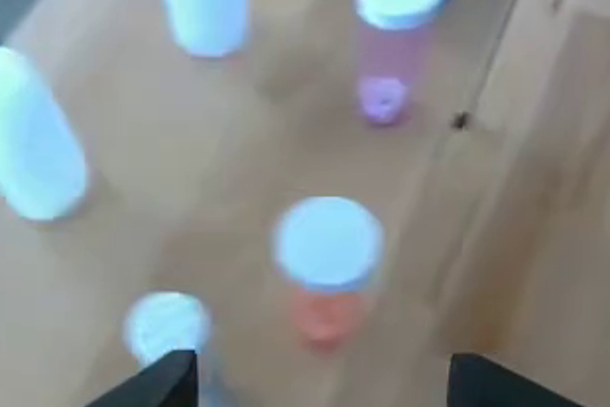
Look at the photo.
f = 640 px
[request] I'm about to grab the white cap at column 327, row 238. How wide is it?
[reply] 2.8 centimetres.
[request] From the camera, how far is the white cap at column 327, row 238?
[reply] 16.8 centimetres.
